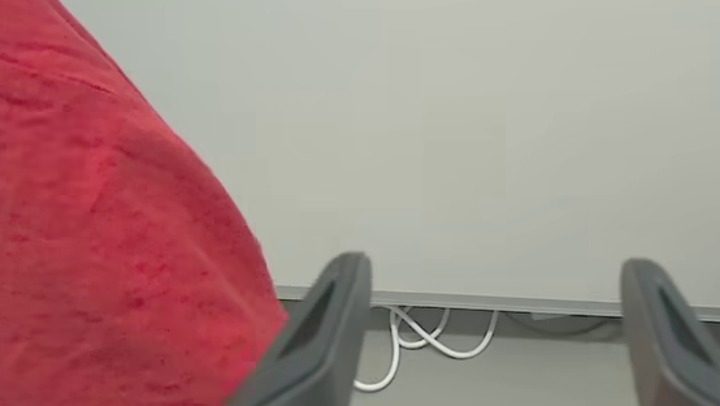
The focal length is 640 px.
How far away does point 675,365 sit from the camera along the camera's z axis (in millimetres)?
75

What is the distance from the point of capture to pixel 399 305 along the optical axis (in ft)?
2.544

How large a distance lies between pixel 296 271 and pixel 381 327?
135 mm

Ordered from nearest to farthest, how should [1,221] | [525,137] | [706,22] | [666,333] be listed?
[666,333]
[1,221]
[706,22]
[525,137]

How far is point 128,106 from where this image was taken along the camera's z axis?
190 millimetres

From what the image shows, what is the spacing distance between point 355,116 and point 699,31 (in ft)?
1.112

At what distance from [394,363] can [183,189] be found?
0.609 metres

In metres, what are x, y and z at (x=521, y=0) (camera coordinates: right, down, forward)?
(0.141, -0.180, 0.557)

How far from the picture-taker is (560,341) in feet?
2.467

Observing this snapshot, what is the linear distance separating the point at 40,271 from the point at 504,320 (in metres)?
0.687

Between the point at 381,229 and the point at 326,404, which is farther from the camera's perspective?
the point at 381,229

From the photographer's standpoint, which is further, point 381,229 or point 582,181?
point 381,229

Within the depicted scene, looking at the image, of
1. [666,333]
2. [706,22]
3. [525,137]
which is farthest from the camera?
[525,137]

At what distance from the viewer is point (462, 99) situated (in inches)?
24.38

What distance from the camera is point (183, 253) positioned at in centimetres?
20.0

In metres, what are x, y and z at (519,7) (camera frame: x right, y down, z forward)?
(0.140, -0.175, 0.560)

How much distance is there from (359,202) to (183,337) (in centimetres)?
51.8

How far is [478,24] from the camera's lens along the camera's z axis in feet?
1.899

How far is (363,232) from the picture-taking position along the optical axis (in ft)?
2.411

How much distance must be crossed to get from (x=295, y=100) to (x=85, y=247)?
0.505 metres

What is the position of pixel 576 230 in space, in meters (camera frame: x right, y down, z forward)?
(0.228, 0.029, 0.651)

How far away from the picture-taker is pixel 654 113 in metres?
0.563

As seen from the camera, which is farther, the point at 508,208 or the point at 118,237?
the point at 508,208
